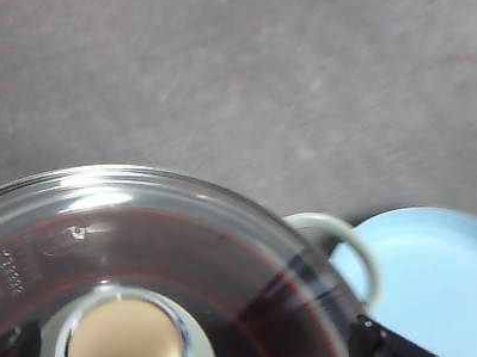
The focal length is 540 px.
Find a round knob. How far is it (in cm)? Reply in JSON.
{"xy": [126, 344], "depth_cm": 19.0}
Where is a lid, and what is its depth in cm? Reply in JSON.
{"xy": [190, 262], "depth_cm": 29.3}
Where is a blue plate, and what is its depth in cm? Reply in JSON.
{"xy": [469, 294], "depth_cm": 43.3}
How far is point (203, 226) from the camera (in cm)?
28.7
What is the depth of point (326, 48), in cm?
55.9
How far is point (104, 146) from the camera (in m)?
0.463
